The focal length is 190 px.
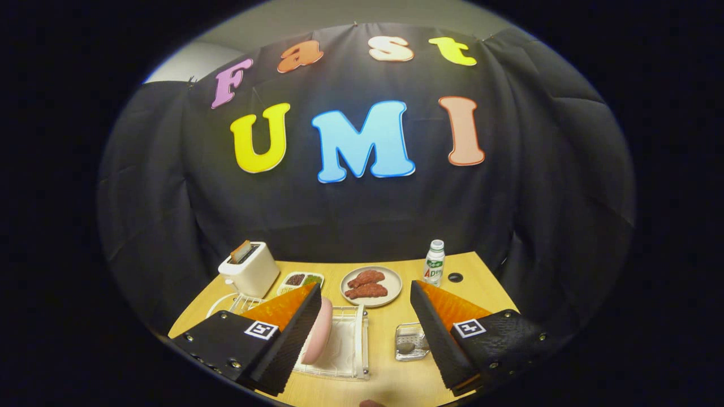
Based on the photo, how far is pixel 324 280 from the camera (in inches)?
24.25

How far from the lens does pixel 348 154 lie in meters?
0.61

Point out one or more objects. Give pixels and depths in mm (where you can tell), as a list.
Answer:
- small clear basket [411, 342]
- pink plate [319, 332]
- small food tray [301, 281]: 591 mm
- wooden table [390, 373]
- small bottle [434, 262]: 452 mm
- white toaster [249, 268]: 480 mm

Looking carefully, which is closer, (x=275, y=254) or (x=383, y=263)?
(x=383, y=263)

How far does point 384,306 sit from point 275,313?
464mm

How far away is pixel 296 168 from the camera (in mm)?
641

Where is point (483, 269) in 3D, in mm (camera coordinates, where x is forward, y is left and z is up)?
(542, -415, -241)

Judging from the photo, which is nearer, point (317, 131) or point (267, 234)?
point (317, 131)

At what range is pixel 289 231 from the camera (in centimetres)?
72.1

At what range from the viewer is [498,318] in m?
0.06

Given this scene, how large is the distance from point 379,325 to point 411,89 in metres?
0.86

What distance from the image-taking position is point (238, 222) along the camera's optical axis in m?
0.72

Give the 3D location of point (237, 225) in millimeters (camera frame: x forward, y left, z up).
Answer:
(722, 616, -78)

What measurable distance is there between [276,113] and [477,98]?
791 mm

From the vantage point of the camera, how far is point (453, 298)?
0.10m

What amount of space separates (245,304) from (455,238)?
822 millimetres

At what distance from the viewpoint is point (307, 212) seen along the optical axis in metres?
0.69
